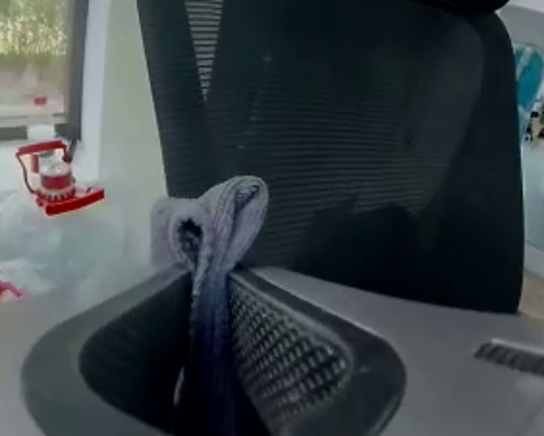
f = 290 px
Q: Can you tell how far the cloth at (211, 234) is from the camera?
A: The cloth at (211, 234) sits about 10.6 centimetres away.
